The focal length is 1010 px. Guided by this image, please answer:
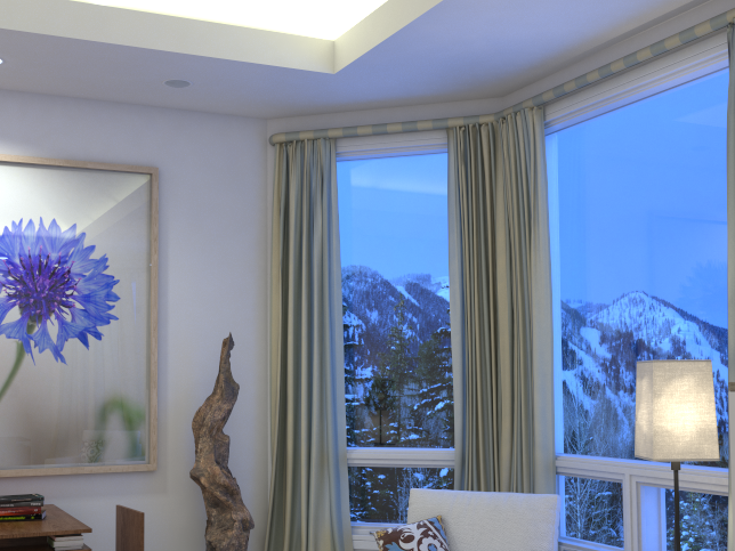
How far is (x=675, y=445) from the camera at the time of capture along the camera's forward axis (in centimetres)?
318

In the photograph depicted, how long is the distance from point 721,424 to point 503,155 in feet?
5.46

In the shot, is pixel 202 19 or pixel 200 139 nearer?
pixel 202 19

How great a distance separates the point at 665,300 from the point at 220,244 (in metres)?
2.21

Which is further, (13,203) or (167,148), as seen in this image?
(167,148)

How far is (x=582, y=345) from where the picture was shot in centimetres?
438

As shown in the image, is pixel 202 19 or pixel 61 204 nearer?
pixel 202 19

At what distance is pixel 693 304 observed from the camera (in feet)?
12.5

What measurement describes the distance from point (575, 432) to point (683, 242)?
3.30ft

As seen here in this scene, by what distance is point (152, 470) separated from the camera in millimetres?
4753

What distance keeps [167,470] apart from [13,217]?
4.55 feet

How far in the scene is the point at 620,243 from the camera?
165 inches

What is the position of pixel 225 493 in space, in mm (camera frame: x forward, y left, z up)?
(4661, 662, -1016)

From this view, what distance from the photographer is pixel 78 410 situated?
15.3ft

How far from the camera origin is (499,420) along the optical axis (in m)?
4.67

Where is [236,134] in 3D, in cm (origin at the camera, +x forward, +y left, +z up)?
(515, 66, 72)

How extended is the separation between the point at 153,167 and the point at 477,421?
1.99 metres

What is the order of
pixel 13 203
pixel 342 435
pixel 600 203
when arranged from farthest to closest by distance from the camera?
pixel 342 435
pixel 13 203
pixel 600 203

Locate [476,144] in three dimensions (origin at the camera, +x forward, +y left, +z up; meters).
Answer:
(4.85, -0.52, 0.62)

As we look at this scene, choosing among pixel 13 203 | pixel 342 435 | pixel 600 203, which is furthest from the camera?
pixel 342 435

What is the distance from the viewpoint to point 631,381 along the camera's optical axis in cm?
408

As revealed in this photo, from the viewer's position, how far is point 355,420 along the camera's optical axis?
16.4 ft

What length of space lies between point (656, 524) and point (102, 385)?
2544 mm
